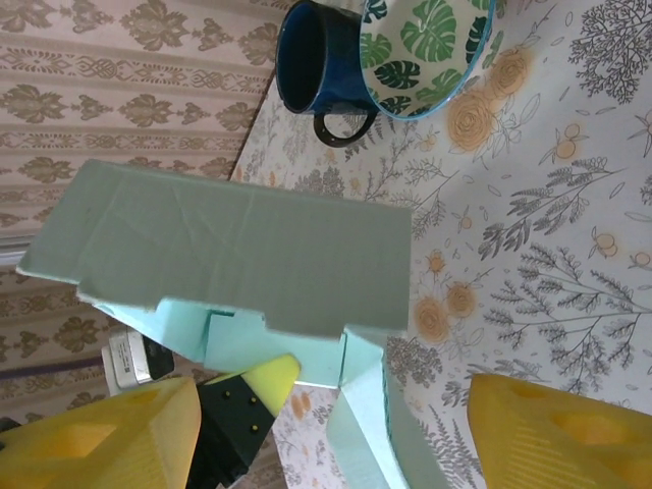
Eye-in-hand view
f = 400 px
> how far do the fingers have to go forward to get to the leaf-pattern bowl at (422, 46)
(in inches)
approx. 11.0 inches
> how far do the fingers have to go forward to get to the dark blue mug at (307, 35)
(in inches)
approx. 13.0 inches
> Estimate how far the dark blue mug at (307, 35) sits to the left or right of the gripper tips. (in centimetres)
1.8 centimetres to the left
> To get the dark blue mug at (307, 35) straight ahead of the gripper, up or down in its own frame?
up
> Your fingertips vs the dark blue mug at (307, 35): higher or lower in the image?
lower
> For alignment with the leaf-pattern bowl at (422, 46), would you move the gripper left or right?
right
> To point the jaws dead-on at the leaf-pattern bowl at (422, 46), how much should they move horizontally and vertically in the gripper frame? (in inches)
2.9 inches to the right, then 3.2 inches up
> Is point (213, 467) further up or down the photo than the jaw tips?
down
